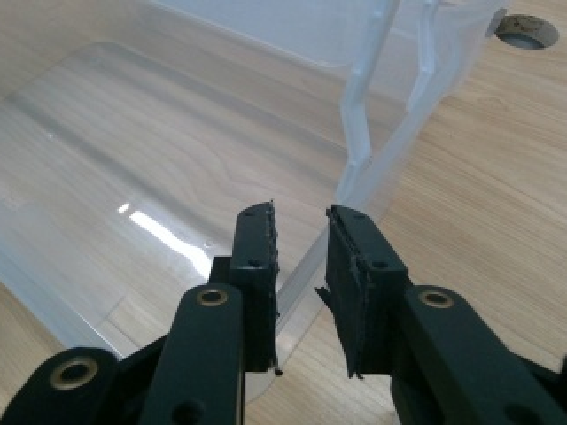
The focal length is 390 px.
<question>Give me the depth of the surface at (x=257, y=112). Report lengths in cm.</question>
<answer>28.9</answer>
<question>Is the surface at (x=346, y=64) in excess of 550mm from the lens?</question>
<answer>No.</answer>
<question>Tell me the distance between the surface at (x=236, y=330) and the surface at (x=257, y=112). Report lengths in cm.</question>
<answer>24.6</answer>
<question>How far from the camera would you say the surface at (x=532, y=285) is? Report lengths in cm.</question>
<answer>21.1</answer>
